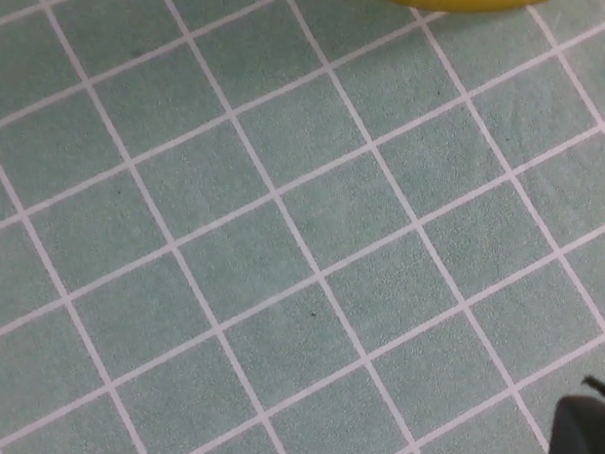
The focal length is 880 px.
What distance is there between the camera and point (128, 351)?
0.350 metres

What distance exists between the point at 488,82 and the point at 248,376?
16.9 cm

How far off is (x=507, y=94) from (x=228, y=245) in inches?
5.61

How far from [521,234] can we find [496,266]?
1.9 centimetres

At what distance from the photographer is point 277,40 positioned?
1.278 ft

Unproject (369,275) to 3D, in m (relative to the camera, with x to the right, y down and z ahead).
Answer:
(0.028, 0.020, 0.369)

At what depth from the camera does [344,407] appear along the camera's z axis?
355 mm

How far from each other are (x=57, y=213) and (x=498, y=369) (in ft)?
0.633

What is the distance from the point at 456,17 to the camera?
402mm

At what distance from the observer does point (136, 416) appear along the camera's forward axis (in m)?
0.345

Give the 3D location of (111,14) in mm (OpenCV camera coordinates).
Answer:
(-83, -93, 383)

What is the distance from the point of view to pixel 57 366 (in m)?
0.346

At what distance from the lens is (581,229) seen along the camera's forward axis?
0.386 metres

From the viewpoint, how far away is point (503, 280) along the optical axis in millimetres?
376

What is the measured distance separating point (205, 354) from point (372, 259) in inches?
3.17

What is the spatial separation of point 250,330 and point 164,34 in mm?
135

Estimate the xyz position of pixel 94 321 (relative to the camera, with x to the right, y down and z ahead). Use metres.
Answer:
(-0.084, 0.038, 0.352)

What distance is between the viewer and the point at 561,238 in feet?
1.259
